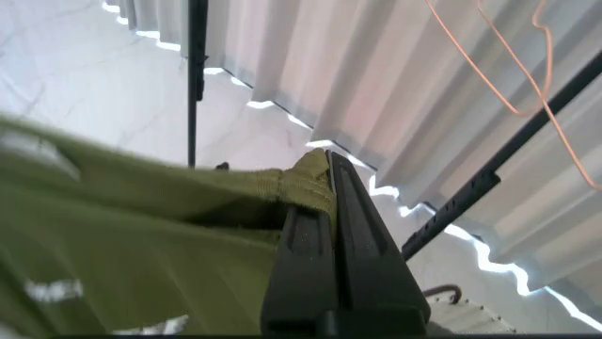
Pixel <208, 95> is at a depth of 164 cm.
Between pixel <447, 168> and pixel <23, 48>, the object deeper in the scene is pixel <23, 48>.
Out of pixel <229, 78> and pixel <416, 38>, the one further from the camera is pixel <229, 78>.
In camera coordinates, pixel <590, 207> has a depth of 107 cm.
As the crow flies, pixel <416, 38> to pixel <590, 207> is 88 cm.
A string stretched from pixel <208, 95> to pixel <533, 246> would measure 169 cm.
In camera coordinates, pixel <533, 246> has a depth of 126 cm.
